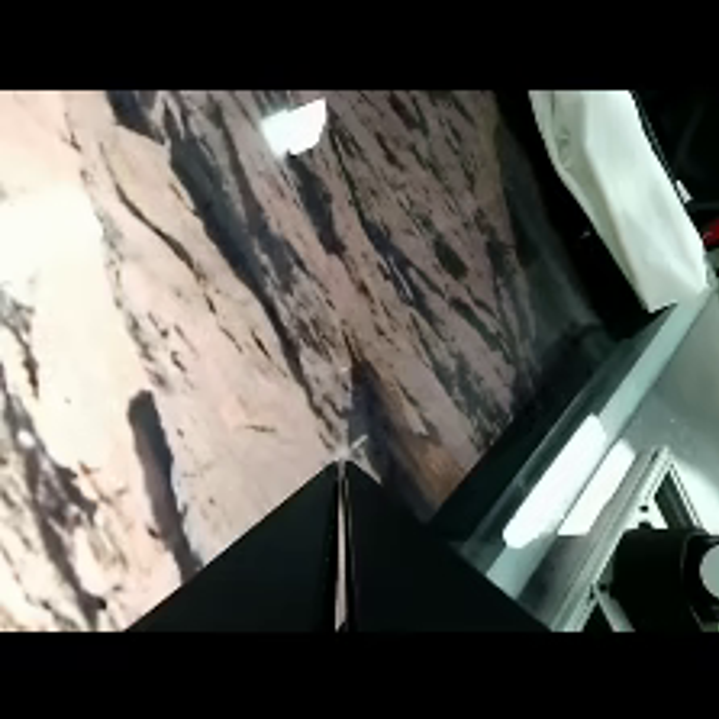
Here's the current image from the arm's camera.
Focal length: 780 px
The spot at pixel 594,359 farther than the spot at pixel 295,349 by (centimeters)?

28.9 centimetres.

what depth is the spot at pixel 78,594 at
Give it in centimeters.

44.1 centimetres.

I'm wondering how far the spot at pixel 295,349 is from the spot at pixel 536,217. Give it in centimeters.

38.7 centimetres.

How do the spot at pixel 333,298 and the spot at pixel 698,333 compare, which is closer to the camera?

The spot at pixel 333,298.

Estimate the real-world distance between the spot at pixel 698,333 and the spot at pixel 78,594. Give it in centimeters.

89.3 centimetres.

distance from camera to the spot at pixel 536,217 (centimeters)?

85.1 centimetres.

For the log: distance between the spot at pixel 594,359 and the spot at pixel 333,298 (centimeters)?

38.2 centimetres.

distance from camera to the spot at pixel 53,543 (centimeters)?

43.6 centimetres.

